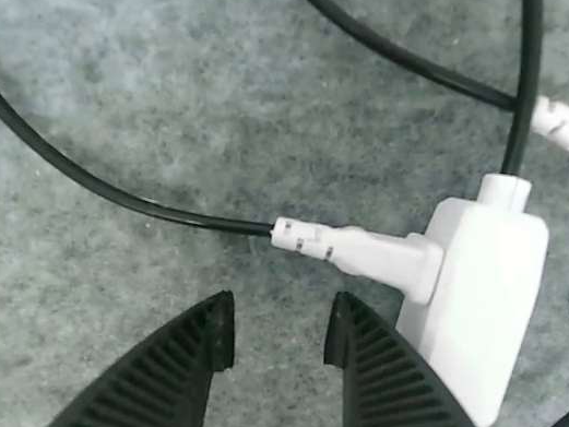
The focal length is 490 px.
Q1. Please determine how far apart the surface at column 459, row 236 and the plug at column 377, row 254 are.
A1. About 1.9 centimeters.

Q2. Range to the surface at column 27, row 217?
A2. About 12.8 centimeters.

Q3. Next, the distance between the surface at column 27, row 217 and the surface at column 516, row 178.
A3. About 12.1 centimeters.

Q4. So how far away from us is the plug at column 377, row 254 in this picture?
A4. About 11.8 centimeters.

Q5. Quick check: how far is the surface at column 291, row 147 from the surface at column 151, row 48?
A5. About 4.2 centimeters.

